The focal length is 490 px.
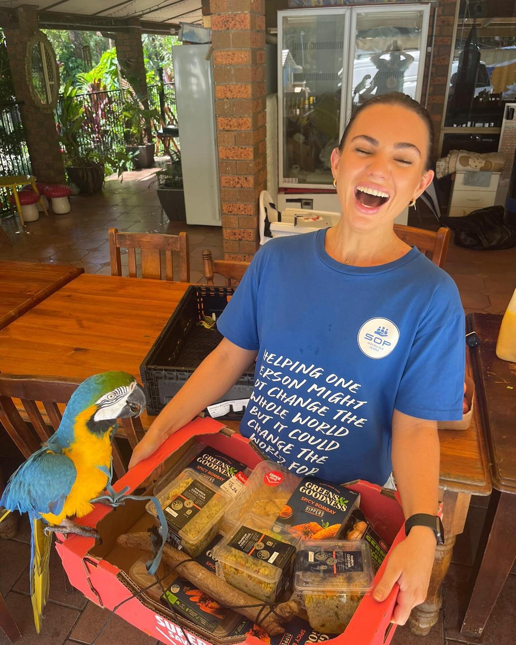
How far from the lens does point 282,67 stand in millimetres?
4234

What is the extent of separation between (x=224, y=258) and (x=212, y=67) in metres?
1.92

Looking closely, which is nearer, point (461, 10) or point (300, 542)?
point (300, 542)

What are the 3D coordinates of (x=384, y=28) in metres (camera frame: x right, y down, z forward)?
(1.09, -2.53, 4.20)

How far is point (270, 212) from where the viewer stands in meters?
2.95

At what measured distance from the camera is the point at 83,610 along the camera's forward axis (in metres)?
1.72

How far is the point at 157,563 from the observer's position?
760 mm

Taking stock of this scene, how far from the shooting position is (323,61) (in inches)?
171

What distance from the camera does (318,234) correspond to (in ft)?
3.67

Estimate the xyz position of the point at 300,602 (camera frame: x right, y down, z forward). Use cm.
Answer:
(7, 43, 75)

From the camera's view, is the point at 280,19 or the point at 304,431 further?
the point at 280,19

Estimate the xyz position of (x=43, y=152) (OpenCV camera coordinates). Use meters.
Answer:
(-2.85, -2.27, 6.47)

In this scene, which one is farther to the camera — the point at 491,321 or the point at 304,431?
the point at 491,321

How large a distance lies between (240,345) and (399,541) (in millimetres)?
565

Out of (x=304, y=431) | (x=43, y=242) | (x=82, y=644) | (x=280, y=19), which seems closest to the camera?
(x=304, y=431)

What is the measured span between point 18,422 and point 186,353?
0.55 meters

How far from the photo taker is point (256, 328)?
1.16 meters

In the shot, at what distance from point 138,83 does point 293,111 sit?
17.8 ft

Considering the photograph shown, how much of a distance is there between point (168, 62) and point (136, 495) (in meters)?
14.9

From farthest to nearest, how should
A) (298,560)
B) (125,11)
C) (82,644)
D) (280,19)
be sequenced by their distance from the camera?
(125,11) > (280,19) > (82,644) > (298,560)

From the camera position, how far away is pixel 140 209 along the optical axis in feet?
20.6

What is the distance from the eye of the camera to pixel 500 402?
138 centimetres

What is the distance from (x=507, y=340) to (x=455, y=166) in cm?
431
